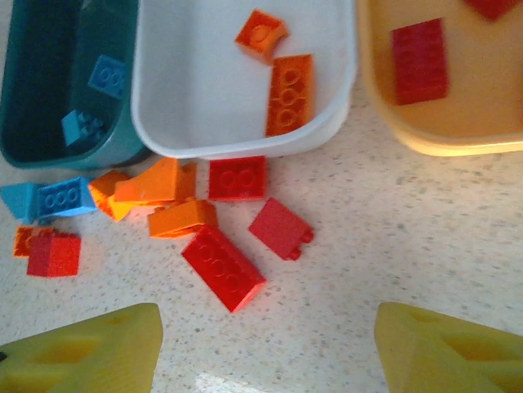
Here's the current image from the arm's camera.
Suppose the blue brick at pixel 108,77 gets towed away from the red lego at pixel 276,225. Which side of the blue brick at pixel 108,77 is at the front, left or right?
1: left
2: right
Answer: 1
If the image were flipped horizontally, which would be further left, the red lego at pixel 276,225 or the blue brick at pixel 108,77?
1: the blue brick
2: the red lego
Answer: 2
